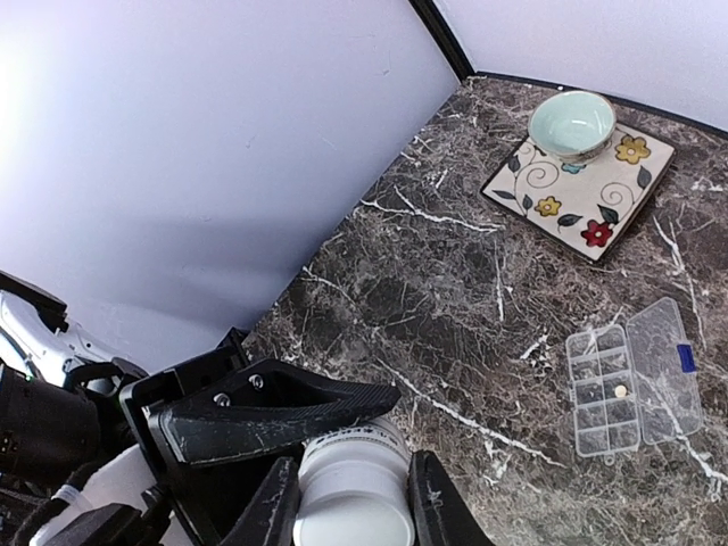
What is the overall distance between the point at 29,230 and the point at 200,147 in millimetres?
318

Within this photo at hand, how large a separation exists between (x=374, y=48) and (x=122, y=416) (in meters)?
0.685

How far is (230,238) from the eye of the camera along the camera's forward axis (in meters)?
0.665

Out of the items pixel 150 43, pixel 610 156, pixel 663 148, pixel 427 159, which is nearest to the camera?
pixel 663 148

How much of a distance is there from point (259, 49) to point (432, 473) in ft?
2.080

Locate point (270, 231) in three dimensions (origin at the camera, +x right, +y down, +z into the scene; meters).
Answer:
(-0.152, -0.077, 0.697)

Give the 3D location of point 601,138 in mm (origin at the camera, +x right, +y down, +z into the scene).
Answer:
(313, -172, 404)

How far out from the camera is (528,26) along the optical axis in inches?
19.85

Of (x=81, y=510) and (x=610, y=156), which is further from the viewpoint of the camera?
(x=610, y=156)

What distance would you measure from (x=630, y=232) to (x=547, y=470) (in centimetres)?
28.4

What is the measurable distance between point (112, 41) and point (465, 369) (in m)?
0.656

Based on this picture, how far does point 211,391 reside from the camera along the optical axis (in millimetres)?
139

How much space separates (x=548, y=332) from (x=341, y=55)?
552 millimetres

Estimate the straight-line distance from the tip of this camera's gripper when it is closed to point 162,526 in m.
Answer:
0.088

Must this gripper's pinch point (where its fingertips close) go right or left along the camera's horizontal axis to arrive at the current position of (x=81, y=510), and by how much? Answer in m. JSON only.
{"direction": "left", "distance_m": 0.091}

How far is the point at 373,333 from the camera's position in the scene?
54.1cm

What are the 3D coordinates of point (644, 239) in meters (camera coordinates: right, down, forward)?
(0.335, -0.040, 0.363)

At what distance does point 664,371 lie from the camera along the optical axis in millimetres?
293

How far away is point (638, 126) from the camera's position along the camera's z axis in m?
0.418

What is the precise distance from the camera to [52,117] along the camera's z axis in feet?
1.382

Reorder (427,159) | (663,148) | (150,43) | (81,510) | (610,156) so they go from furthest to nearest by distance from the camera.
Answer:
(427,159) > (150,43) > (610,156) > (663,148) > (81,510)

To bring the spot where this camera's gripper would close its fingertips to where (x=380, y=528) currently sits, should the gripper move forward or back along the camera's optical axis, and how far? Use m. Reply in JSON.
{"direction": "back", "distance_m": 0.018}

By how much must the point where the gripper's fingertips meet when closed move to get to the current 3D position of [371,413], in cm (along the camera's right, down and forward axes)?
(0.5, -1.0, 1.9)

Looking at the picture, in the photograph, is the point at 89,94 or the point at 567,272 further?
the point at 89,94

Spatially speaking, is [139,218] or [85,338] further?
[139,218]

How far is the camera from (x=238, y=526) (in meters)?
0.061

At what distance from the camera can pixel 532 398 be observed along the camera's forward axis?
371 millimetres
